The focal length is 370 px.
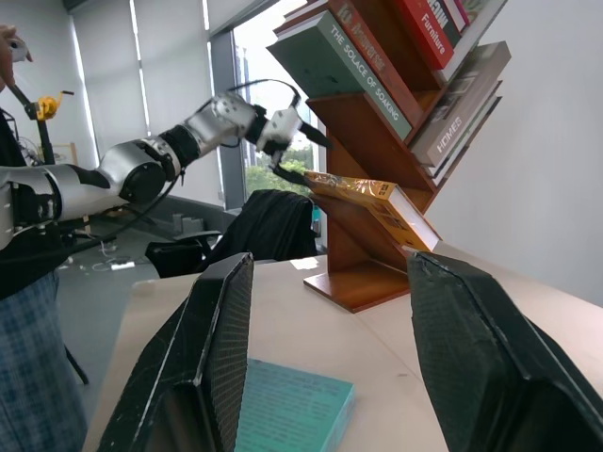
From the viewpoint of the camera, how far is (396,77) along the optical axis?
0.56 meters

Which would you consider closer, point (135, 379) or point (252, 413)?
point (135, 379)

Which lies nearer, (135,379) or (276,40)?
(135,379)

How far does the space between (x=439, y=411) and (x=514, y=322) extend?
1.08 inches

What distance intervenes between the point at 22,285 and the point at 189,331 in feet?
2.39

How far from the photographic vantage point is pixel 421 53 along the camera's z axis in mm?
577

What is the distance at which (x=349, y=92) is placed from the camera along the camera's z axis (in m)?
0.57

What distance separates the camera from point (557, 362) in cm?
6.0

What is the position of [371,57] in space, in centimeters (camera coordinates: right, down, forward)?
(10.8, -24.1, 53.0)

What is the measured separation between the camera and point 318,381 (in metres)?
0.41

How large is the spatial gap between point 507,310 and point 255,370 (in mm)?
410

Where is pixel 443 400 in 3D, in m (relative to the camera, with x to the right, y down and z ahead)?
(0.030, 0.036, 0.076)

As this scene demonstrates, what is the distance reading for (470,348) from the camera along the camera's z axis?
65 mm

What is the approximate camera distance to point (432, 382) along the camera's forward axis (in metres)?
0.08

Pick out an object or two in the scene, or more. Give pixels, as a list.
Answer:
- person (24, 282)

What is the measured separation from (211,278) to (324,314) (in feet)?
1.81

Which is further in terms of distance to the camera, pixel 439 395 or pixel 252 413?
pixel 252 413

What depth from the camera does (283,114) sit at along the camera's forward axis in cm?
58.8
